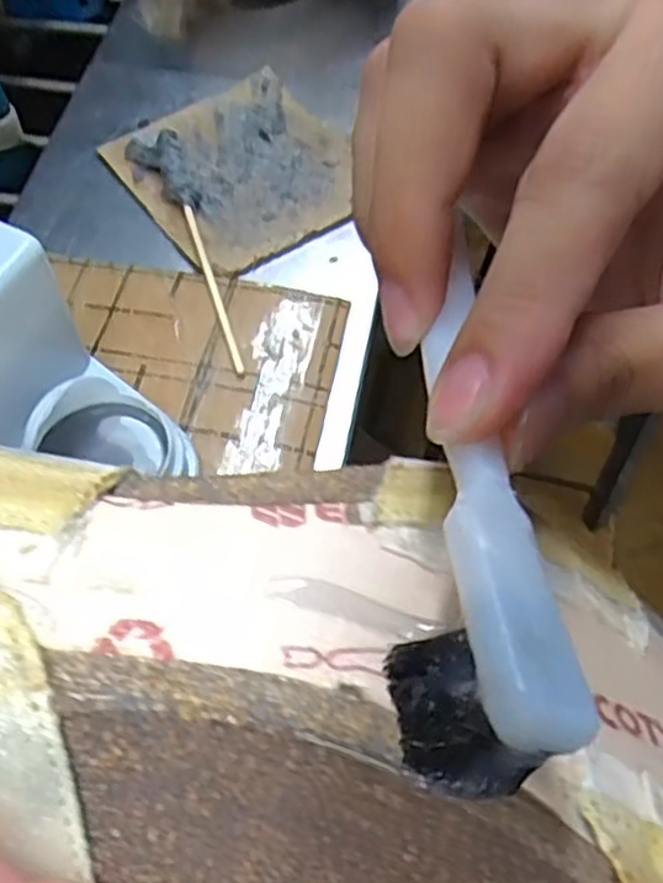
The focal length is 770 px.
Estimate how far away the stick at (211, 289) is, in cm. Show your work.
Endpoints: (185, 204), (241, 377)
Actual size ≈ 10.3 cm
Apparent size = √((241 - 185)² + (377 - 204)²) = 182 px
Depth = focal length · actual size / apparent size = 770 · 10.3 / 182 = 43.6 cm
